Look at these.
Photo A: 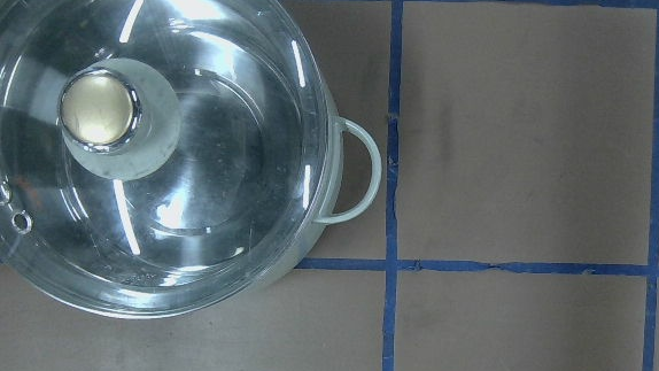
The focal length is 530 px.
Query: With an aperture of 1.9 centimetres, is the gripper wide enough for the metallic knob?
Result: No
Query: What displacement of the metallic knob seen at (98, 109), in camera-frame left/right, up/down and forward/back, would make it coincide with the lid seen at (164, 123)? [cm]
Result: 2.5 centimetres to the right, then 0.1 centimetres down, then 2.5 centimetres forward
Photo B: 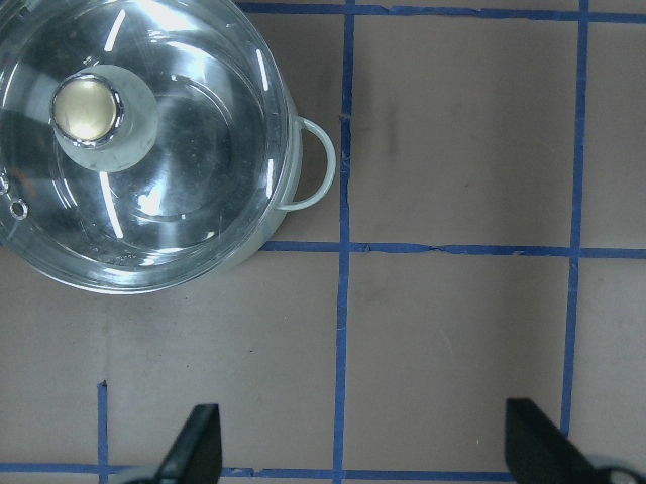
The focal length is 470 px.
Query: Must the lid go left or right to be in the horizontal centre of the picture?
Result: Right
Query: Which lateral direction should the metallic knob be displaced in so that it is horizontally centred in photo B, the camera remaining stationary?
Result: Right
